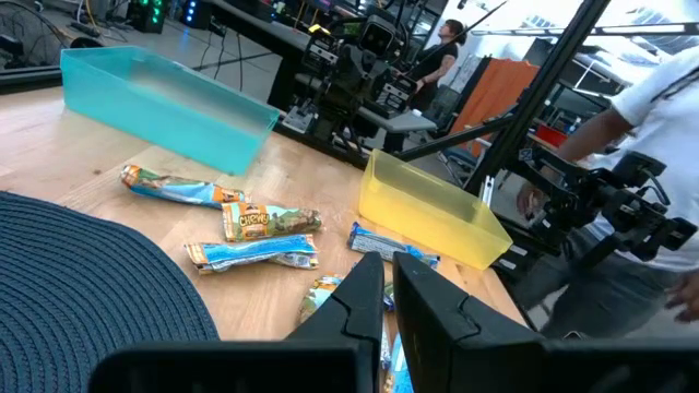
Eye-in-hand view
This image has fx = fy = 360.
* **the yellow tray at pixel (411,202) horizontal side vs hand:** Right
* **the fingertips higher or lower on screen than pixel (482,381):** Higher
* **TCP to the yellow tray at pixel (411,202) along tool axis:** 41.0cm
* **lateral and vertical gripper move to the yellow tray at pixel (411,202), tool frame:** 7.8cm right and 13.2cm down
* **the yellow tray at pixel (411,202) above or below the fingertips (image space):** Above
